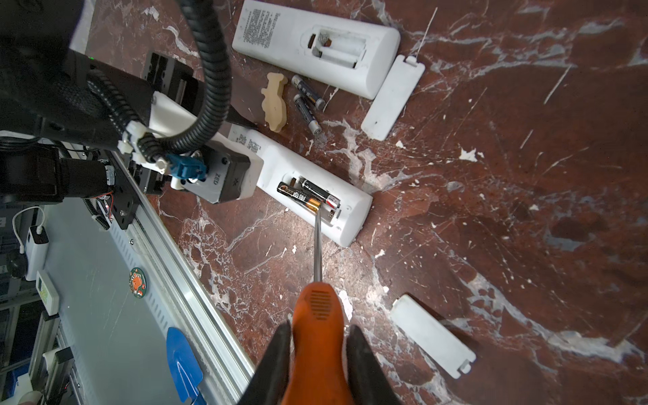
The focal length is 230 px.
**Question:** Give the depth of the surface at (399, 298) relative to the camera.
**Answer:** 19.3 cm

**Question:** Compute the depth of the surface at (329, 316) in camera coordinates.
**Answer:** 8.5 cm

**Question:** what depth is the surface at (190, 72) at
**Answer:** 17.5 cm

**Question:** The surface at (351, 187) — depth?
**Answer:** 19.7 cm

